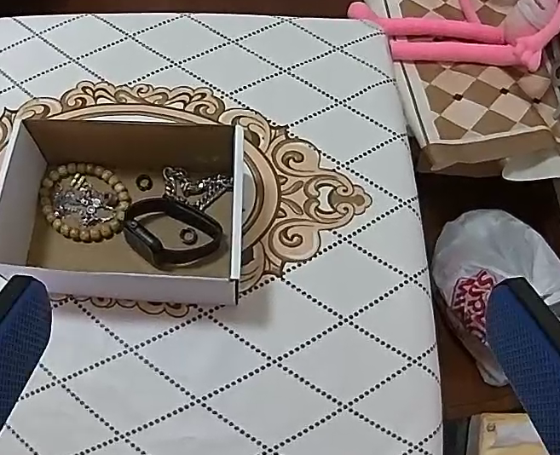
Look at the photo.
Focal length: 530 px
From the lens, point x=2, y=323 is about 92 millimetres away.
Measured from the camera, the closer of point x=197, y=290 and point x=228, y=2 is point x=197, y=290.
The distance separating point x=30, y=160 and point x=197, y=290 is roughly 174 millimetres.
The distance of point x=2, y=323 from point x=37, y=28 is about 505 millimetres.
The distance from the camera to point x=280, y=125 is 465 millimetres.
